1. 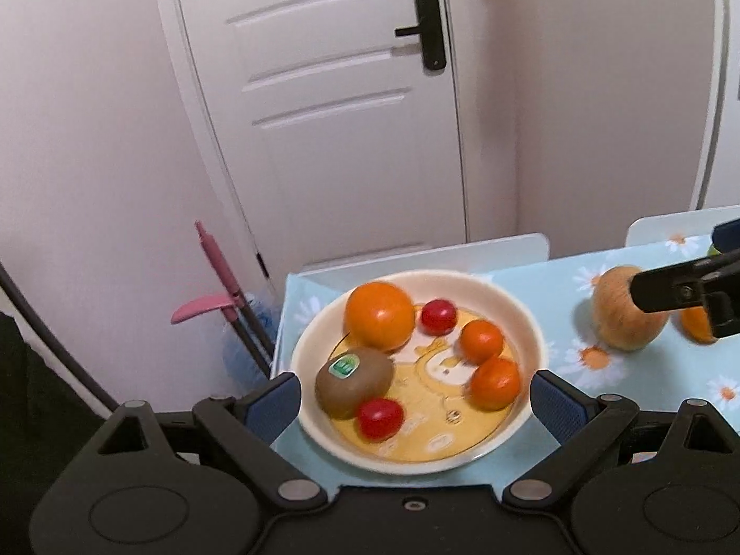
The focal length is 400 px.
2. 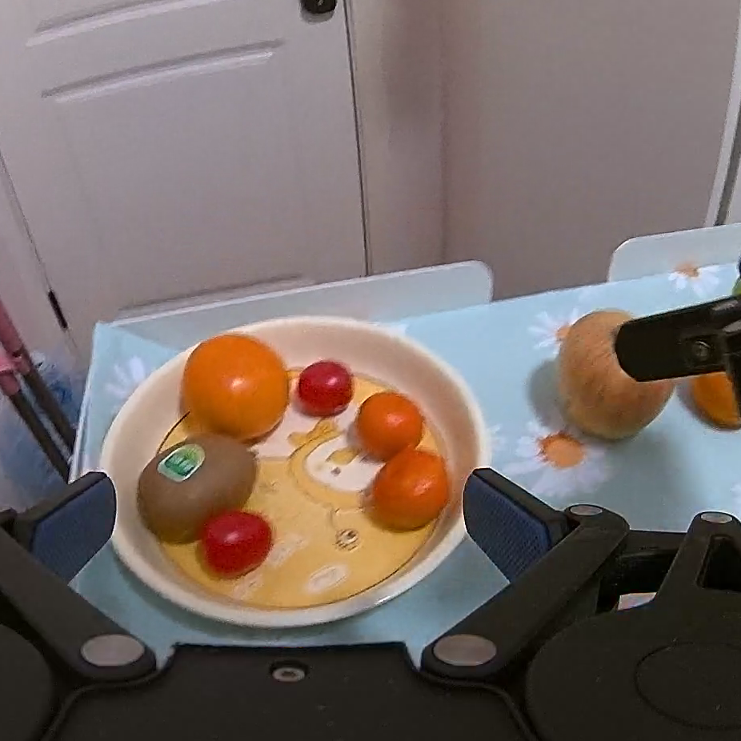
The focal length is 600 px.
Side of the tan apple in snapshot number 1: right.
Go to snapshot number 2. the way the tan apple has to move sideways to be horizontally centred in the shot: left.
